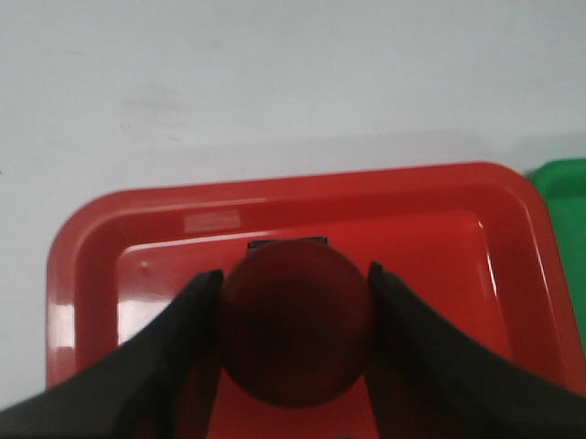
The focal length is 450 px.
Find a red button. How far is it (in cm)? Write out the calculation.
Position in the image: (298, 334)
Edges: (289, 239), (300, 408)
Size in the image = √((300 - 289)² + (408 - 239)²) = 169 px
Actual size ≈ 3.7 cm
Distance from the camera = focal length · actual size / size in the image = 450 · 3.7 / 169 = 9.9 cm
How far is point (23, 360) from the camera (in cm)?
22.6
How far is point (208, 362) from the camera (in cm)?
10.8
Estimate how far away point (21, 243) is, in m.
0.24
